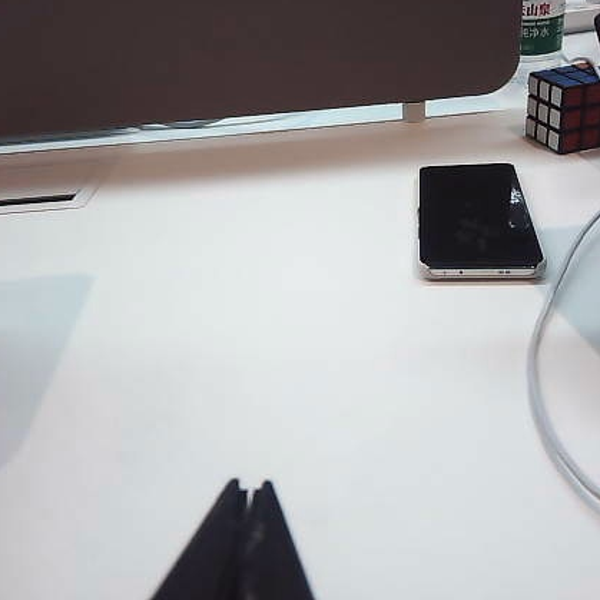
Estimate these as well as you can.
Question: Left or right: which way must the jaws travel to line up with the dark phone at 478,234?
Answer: Going by the photo, right.

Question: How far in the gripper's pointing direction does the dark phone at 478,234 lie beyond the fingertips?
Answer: 325mm or so.

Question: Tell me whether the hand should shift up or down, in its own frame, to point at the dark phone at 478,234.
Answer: Move the gripper down.

